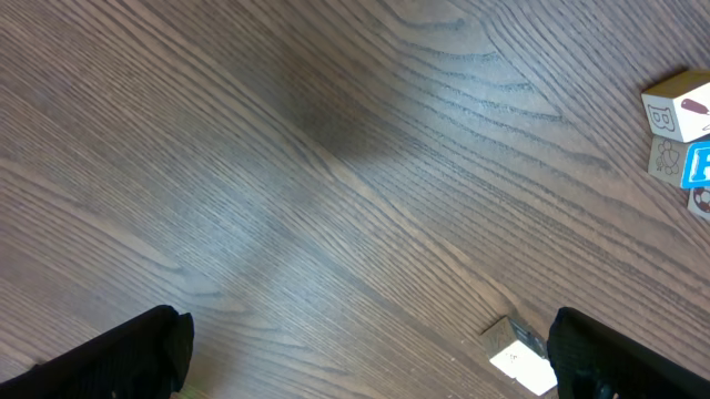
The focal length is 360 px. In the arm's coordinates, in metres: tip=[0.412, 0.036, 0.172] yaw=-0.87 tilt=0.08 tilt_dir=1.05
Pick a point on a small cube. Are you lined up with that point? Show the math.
Small cube: pixel (677, 100)
Spot straight below the gripper: (363, 156)
Gap right in the picture ≈ 0.182 m
Gap up in the picture ≈ 0.045 m
Picture right, in the arm's axes = (cos(yaw), sin(yaw)) = (cos(-0.87), sin(-0.87)) = (0.645, -0.764)
Picture up, in the arm's axes = (-sin(yaw), cos(yaw)) = (0.764, 0.645)
Move = gap right × picture right + gap up × picture up = 0.182 × (0.645, -0.764) + 0.045 × (0.764, 0.645) = (0.152, -0.110) m
New position = tip + move = (0.412, 0.036) + (0.152, -0.110) = (0.564, -0.074) m
Distance to move = √(0.152² + (-0.110)²) = 0.188 m
Lined up (within 0.02 m)? 0.188 ≥ 0.02, so no
